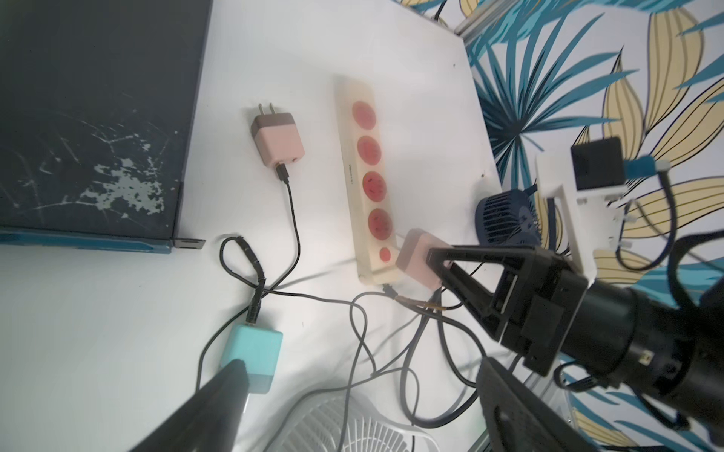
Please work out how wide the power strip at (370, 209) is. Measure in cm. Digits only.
4.9
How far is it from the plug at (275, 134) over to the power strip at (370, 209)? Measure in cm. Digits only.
13.0
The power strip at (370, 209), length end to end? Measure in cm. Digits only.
24.7
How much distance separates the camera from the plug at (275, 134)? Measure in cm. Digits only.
25.7
